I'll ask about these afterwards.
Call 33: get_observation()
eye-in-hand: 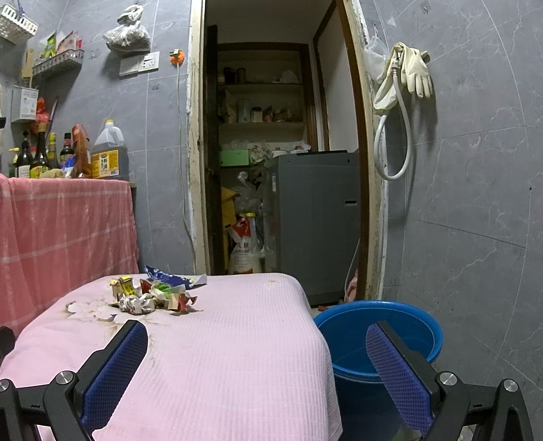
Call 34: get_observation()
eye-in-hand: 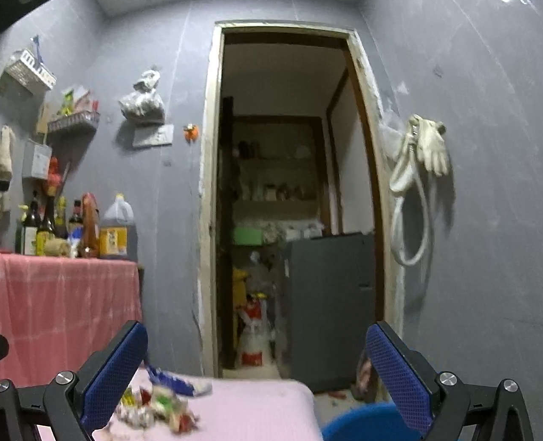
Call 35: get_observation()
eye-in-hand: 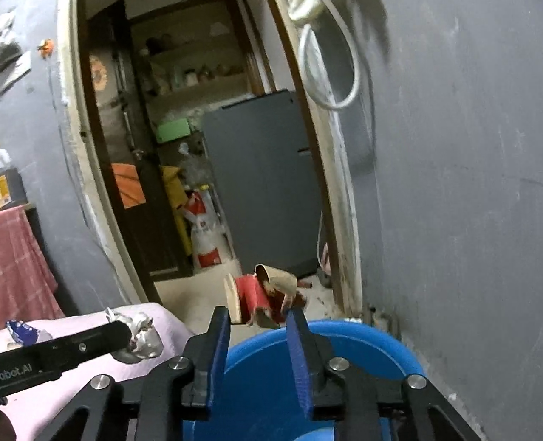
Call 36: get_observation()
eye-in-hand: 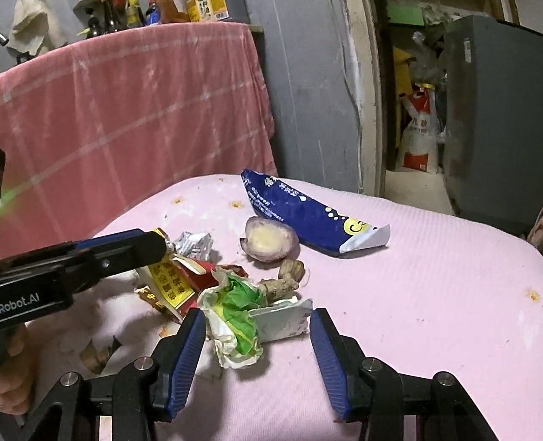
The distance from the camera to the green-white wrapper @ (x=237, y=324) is 11.1 centimeters.
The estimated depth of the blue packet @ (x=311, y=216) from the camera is 21.9 centimeters.
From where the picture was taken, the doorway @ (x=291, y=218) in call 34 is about 225.9 centimeters away.
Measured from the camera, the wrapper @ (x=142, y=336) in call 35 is 14.0 centimeters away.
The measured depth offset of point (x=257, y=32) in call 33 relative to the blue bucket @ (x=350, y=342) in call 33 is 135.8 centimeters.
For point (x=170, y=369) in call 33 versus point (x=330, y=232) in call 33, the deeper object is point (x=330, y=232) in call 33.
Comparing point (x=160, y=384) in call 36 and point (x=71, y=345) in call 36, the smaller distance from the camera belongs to point (x=160, y=384) in call 36.
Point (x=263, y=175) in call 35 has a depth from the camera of 108.5 centimeters.
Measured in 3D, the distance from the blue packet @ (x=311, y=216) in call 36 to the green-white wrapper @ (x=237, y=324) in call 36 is 12.9 centimeters.
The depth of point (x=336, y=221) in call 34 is 213.1 centimeters.
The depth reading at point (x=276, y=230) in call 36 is 20.6 centimeters.
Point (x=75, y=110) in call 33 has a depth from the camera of 80.7 centimeters.
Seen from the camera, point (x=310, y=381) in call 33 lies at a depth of 22.8 centimeters.
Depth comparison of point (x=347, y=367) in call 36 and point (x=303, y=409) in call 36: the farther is point (x=303, y=409) in call 36.
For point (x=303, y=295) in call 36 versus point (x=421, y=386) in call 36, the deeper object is point (x=303, y=295) in call 36.
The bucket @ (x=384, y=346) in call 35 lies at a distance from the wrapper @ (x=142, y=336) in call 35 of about 25.6 centimeters.
